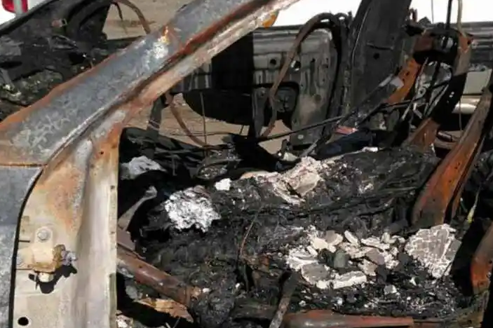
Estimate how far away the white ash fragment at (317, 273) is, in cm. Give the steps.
Edges: (298, 265), (332, 282)
True span ≈ 12.6 cm
Apparent span = sqrt((332 - 298)^2 + (282 - 265)^2) = 38 px
Focal length ≈ 910 px
Depth = focal length * true span / apparent span = 910 * 12.6 / 38 = 301.7 cm
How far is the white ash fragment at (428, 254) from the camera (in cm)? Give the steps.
Edges: (409, 237), (448, 273)
True span ≈ 18.3 cm
Apparent span = sqrt((448 - 409)^2 + (273 - 237)^2) = 53 px
Depth = focal length * true span / apparent span = 910 * 18.3 / 53 = 314.2 cm
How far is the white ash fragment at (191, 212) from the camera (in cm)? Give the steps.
Edges: (179, 191), (204, 232)
True span ≈ 17.5 cm
Apparent span = sqrt((204 - 179)^2 + (232 - 191)^2) = 48 px
Depth = focal length * true span / apparent span = 910 * 17.5 / 48 = 331.8 cm
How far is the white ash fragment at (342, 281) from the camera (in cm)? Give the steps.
Edges: (318, 284), (367, 277)
True span ≈ 16.4 cm
Apparent span = sqrt((367 - 318)^2 + (284 - 277)^2) = 49 px
Depth = focal length * true span / apparent span = 910 * 16.4 / 49 = 304.6 cm
